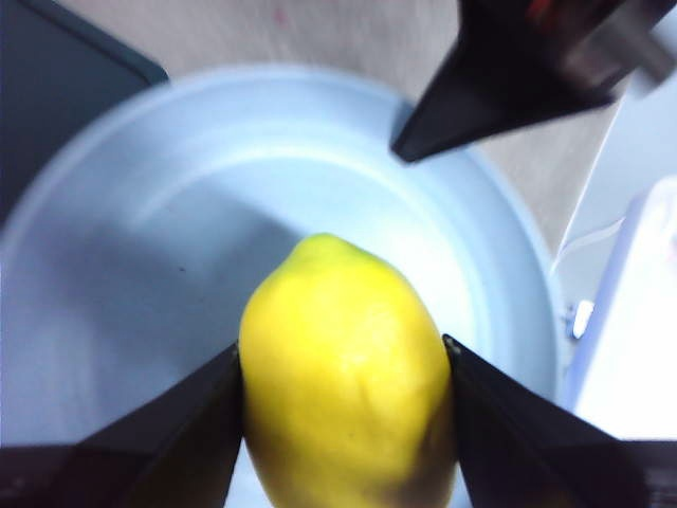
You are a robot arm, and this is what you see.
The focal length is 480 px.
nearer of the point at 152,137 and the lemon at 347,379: the lemon at 347,379
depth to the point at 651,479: 2.1 inches
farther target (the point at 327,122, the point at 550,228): the point at 550,228
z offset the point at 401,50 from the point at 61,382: 7.1 inches
